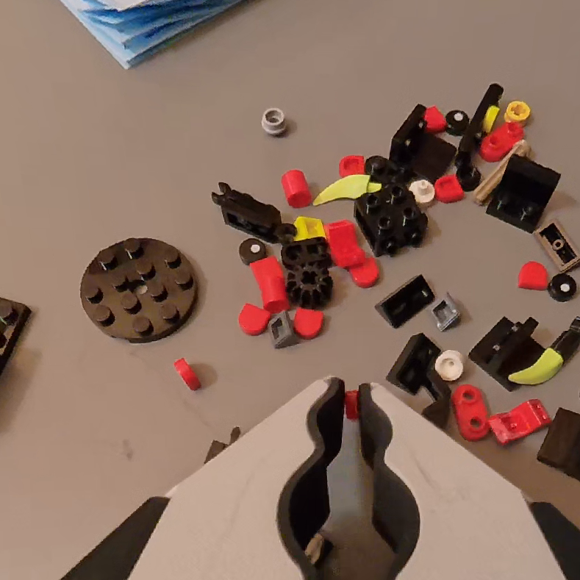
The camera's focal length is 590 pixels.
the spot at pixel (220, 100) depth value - 21.9 cm
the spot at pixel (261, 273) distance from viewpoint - 18.0 cm
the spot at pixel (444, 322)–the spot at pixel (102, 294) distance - 9.7 cm
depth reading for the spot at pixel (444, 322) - 16.9 cm
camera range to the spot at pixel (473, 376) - 16.4 cm
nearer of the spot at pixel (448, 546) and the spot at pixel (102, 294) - the spot at pixel (448, 546)
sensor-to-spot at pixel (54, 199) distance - 20.2 cm
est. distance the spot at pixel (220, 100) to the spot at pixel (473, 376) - 12.3 cm
